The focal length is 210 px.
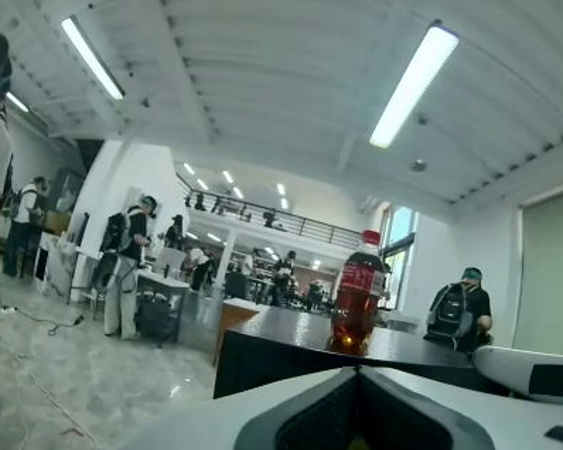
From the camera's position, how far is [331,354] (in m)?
0.175

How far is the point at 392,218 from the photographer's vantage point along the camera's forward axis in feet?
13.345

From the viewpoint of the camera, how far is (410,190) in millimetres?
2705

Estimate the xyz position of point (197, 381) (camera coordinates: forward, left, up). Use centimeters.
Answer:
(178.8, 91.4, -145.3)

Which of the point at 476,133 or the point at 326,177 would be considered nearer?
the point at 476,133

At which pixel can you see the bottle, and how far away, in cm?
[358,296], 24.1 cm

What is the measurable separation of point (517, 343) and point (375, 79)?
293.0cm

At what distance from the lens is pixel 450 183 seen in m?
2.264

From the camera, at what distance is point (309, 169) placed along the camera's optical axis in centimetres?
293.3

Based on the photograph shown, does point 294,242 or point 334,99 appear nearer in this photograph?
point 334,99

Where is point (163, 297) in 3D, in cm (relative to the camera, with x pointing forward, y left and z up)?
(270.6, 159.2, -88.8)

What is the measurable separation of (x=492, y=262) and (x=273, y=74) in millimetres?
3102

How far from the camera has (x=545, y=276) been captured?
3.376 ft

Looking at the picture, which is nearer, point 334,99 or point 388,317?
point 334,99

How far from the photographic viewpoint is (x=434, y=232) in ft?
9.413

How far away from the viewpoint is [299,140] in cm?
275.0

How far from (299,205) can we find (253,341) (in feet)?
13.397

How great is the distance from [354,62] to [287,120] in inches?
42.51
